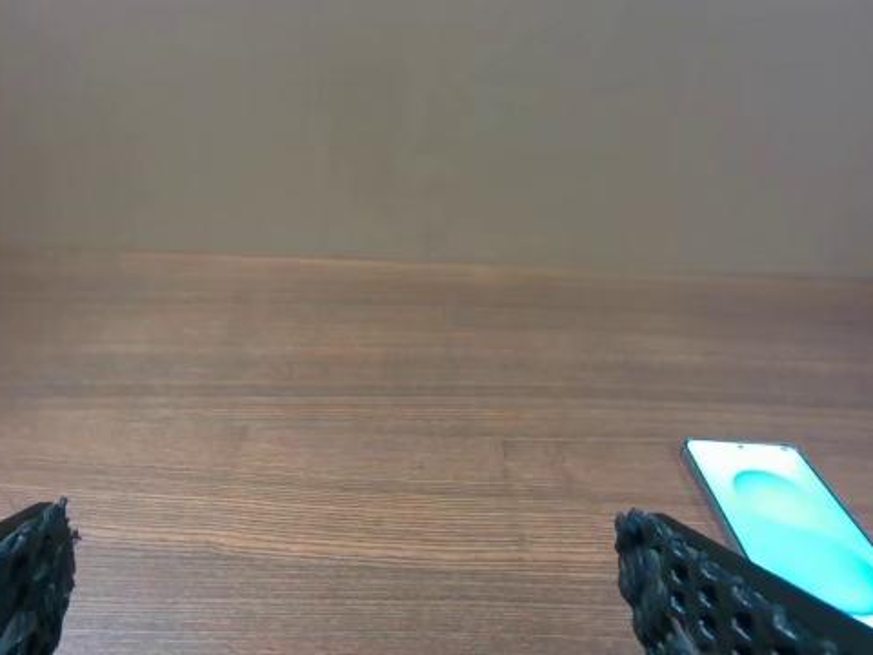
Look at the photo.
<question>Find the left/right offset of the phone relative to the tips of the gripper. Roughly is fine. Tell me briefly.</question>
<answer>23 cm right, more or less.</answer>
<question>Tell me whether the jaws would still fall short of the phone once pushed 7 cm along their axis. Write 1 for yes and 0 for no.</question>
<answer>1</answer>
